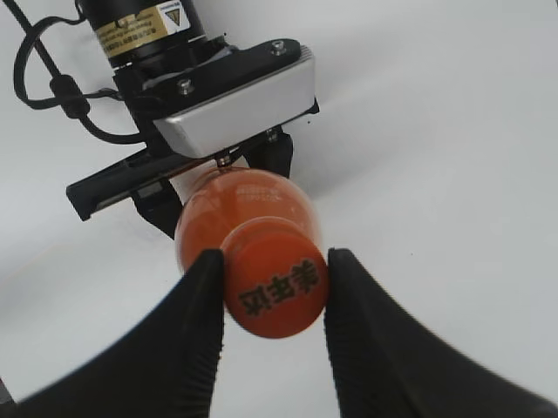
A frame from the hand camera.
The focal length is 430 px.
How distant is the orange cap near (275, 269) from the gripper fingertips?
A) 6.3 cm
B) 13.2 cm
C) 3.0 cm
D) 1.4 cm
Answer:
D) 1.4 cm
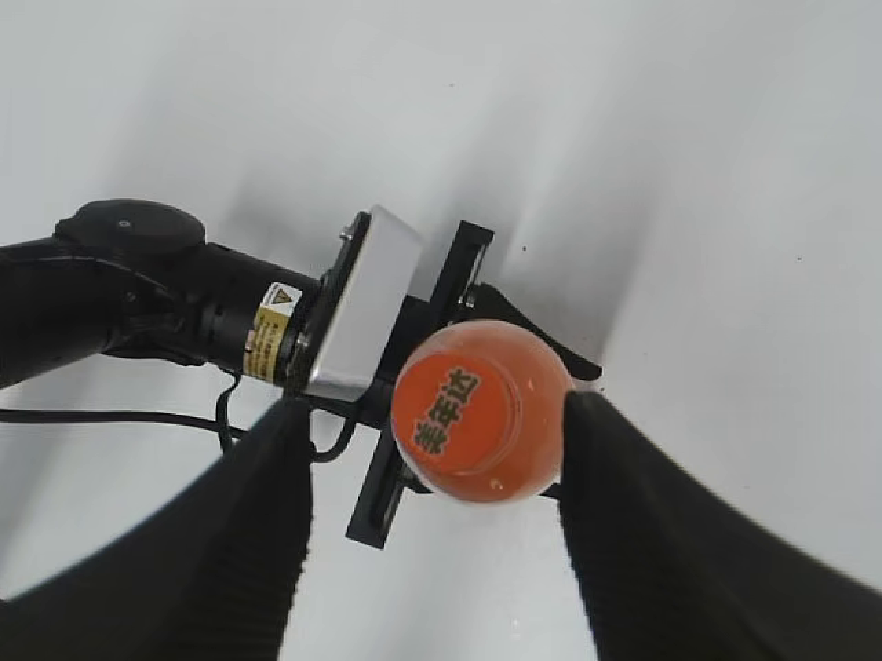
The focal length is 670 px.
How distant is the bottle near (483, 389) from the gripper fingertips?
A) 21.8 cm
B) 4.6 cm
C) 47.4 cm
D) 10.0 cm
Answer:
B) 4.6 cm
